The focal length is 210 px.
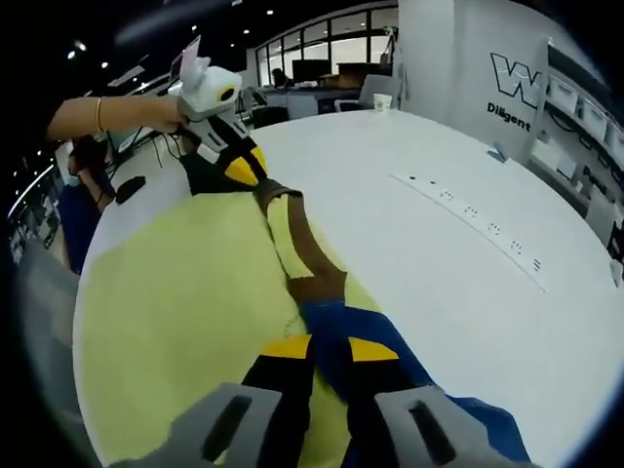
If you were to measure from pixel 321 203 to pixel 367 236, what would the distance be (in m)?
0.083

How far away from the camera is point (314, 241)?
0.669ft

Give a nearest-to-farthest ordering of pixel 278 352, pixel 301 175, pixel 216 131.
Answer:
pixel 278 352 → pixel 216 131 → pixel 301 175

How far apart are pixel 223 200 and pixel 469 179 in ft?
1.585

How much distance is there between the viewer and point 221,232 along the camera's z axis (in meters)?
0.226

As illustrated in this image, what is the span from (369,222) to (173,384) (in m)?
0.267

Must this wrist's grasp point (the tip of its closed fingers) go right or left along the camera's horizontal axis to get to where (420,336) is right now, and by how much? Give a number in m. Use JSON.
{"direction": "right", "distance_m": 0.070}

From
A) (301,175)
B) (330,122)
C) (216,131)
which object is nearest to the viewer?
(216,131)

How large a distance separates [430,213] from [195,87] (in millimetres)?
369

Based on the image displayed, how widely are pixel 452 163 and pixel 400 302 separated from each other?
44.1cm

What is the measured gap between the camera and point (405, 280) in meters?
0.185

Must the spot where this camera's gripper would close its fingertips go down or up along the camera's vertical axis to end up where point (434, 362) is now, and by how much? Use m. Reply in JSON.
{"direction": "down", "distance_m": 0.039}

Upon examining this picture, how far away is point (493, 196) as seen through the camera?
1.032 feet

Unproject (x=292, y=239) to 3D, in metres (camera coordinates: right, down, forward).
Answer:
(-0.030, -0.004, 0.203)

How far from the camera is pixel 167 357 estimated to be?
11.9 centimetres

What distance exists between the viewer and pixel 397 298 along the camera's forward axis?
0.561ft

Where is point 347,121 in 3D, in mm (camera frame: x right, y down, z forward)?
(94, -455, 671)

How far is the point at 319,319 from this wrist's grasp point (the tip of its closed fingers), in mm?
22

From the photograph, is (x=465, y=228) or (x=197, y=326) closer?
(x=197, y=326)

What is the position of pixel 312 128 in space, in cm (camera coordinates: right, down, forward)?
(-3.2, -36.5, 58.3)

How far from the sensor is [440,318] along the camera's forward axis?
153mm

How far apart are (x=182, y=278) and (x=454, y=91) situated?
8.307 feet

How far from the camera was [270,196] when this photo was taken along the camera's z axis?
0.809 ft

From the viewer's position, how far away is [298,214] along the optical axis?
22.7 centimetres

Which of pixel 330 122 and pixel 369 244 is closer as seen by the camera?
pixel 369 244

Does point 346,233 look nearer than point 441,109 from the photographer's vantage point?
Yes

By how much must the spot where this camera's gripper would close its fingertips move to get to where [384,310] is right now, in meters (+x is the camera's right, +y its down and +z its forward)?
(0.042, 0.002, 0.036)
